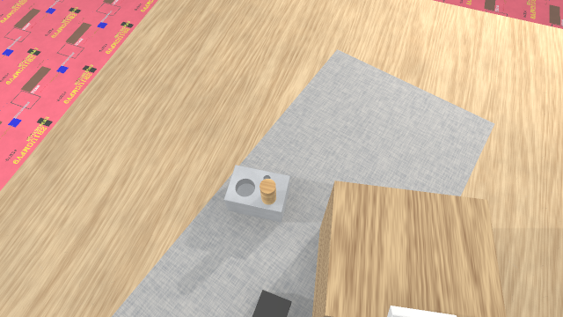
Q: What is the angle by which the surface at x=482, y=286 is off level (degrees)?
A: 0 degrees
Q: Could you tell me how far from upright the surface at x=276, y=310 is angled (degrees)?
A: 90 degrees
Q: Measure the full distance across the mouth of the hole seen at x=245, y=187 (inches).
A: 1 inch
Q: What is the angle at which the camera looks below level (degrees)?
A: 61 degrees
